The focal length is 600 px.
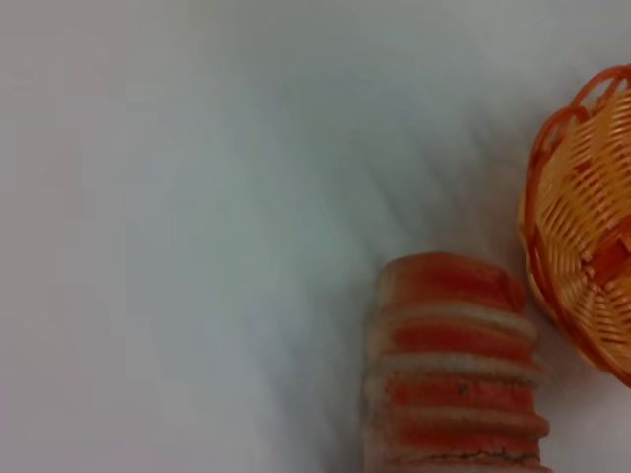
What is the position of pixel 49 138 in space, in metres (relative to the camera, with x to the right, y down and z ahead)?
(-0.087, -0.034, 0.204)

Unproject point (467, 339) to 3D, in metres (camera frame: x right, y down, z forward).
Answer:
(0.048, 0.030, 0.183)

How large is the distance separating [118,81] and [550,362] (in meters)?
0.191

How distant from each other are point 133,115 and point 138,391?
96 millimetres

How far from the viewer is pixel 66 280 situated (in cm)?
19.2

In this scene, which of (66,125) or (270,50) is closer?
(66,125)

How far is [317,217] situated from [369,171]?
0.030 m

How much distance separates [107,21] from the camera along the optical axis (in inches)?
8.75

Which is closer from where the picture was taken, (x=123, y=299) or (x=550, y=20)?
(x=123, y=299)

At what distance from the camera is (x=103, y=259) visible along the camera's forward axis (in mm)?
197

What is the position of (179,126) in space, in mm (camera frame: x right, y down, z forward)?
(-47, -41, 218)

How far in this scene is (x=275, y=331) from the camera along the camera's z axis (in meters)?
0.205

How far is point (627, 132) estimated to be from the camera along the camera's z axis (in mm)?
237

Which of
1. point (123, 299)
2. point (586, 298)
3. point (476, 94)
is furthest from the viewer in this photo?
point (476, 94)

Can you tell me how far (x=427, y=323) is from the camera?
7.25 inches

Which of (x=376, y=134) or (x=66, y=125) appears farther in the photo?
(x=376, y=134)

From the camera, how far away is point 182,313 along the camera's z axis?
198 mm

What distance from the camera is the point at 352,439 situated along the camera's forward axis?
7.93 inches

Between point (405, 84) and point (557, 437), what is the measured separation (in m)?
0.150

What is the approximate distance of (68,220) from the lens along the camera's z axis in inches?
7.77

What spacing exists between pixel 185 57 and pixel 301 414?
136 mm

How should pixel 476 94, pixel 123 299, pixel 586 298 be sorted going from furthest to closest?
pixel 476 94, pixel 586 298, pixel 123 299

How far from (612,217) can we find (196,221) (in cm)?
15.9
